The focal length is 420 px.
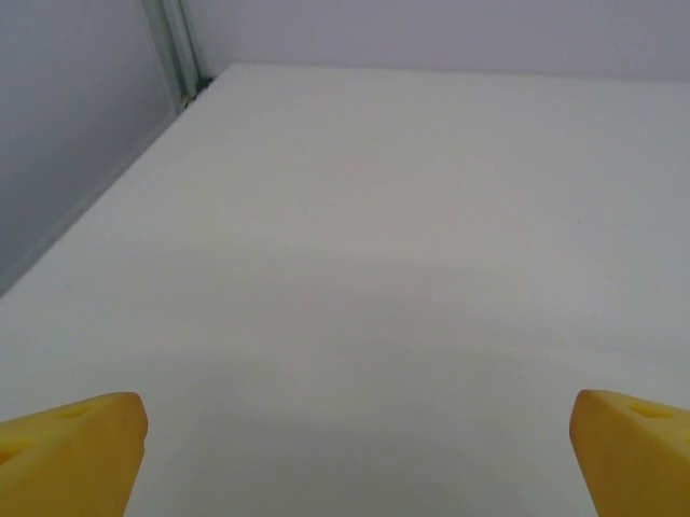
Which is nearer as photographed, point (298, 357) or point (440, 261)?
point (298, 357)

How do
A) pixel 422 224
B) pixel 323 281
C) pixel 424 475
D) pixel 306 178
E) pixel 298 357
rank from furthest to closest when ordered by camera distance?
pixel 306 178
pixel 422 224
pixel 323 281
pixel 298 357
pixel 424 475

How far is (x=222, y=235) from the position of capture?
0.257 meters

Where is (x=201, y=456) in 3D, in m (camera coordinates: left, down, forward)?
(0.055, 0.077, 0.164)

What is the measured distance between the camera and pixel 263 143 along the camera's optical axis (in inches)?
13.14

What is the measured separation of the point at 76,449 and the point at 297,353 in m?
0.127

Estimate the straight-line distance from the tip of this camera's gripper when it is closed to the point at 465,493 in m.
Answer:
0.090

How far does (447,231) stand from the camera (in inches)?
10.11

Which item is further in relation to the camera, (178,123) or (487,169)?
(178,123)

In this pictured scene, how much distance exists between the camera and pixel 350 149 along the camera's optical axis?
327 millimetres

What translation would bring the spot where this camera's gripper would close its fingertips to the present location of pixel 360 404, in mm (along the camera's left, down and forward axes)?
(-6, 27, 85)

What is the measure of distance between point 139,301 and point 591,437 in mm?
208

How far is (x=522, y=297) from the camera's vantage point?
0.219 meters

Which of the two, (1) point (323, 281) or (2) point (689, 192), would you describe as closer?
(1) point (323, 281)

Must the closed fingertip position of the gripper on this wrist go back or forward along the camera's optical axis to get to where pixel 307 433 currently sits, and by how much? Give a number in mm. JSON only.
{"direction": "forward", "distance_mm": 77}

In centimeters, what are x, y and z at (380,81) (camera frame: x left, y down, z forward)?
(-3.8, -17.5, 41.7)

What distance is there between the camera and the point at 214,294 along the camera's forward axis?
223 millimetres

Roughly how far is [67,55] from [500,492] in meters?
0.407

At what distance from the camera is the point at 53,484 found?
0.221 feet

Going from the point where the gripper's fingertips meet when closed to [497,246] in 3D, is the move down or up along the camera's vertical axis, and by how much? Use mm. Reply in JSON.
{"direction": "up", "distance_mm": 42}

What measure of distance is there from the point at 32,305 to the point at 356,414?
17.8 centimetres

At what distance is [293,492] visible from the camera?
0.506ft

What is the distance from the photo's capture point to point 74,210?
0.354 meters

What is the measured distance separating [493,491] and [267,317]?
12.3 cm

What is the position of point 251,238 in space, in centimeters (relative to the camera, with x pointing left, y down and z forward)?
(5.4, -1.2, 25.4)

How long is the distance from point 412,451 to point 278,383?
0.063 meters

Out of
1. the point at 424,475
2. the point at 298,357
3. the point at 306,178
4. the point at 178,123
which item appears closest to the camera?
the point at 424,475
